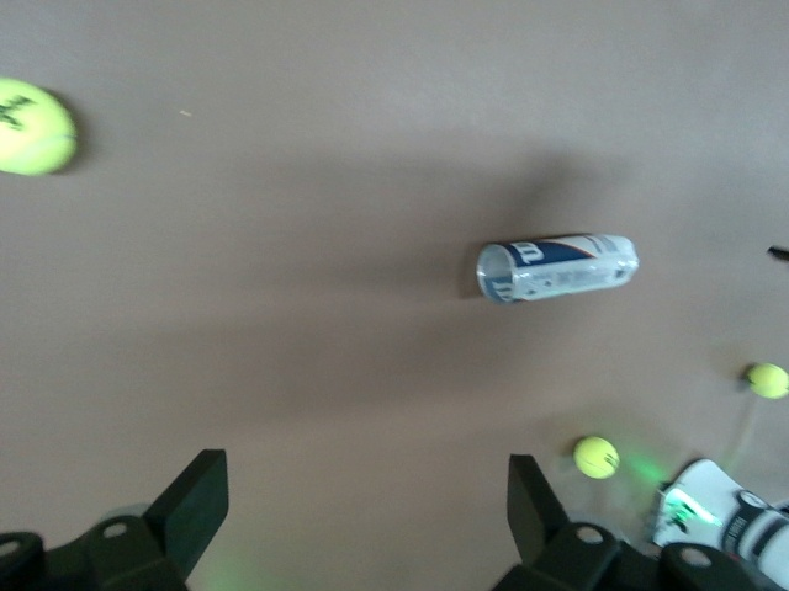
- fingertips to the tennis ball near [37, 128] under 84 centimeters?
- Yes
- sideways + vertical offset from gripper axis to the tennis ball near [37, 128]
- Left 25.4 centimeters; up 17.2 centimeters
